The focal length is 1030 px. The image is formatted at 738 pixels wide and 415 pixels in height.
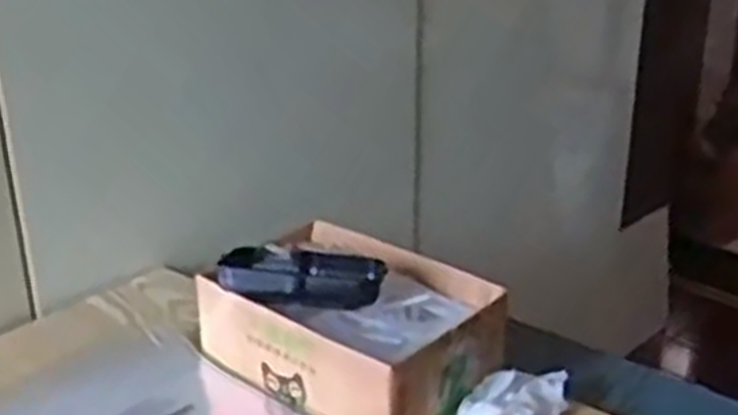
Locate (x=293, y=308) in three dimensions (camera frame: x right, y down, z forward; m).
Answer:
(-0.049, 0.067, 0.670)

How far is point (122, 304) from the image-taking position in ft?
2.727

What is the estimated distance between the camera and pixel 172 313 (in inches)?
31.85

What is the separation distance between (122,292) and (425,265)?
278 millimetres

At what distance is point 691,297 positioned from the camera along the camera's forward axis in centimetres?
252.9

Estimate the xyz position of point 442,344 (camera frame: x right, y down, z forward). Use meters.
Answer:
(0.046, 0.087, 0.645)

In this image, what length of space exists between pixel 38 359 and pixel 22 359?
12 millimetres

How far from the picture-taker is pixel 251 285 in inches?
26.58

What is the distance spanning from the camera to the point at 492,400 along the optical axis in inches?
26.77

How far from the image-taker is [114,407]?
2.176ft

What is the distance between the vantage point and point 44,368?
2.380ft

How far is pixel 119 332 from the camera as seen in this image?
76.3 cm

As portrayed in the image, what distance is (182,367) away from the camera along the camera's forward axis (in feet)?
2.303

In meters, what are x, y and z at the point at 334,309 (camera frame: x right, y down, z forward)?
(-0.023, 0.068, 0.677)
